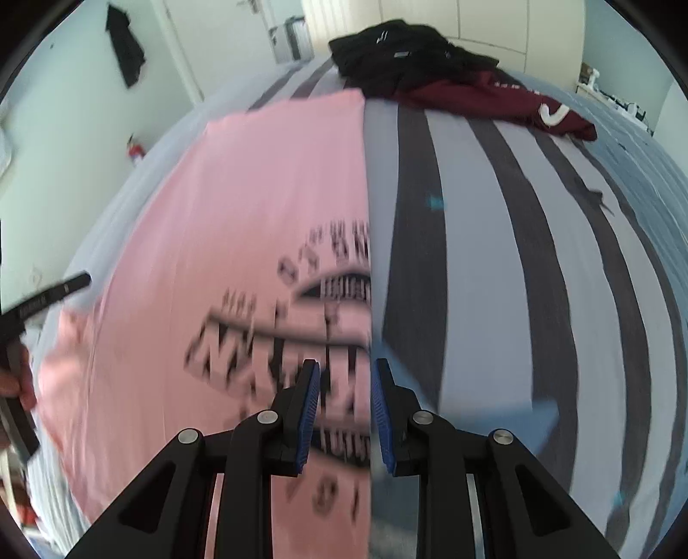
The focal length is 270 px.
Pixel (269,416) or pixel (454,262): which one is farther away from the camera? Reply in plain English. -> Farther: pixel (454,262)
How far away does pixel (302,111) sit from the point where this was shot? Roughly is fine. Reply in plain English. -> Approximately 30 cm.
What's the distance to pixel (416,252) from the camera position? Roughly is fine. Reply in plain English. -> Estimated at 17 cm.
